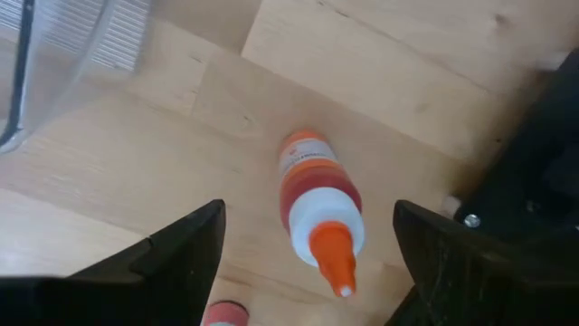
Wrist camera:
the cap @ x=330, y=236 span across (millimetres) = 11
sensor-to-bottle @ x=320, y=200 distance (millimetres) = 106
the cap @ x=330, y=236 depth from viewpoint (millimetres) = 96
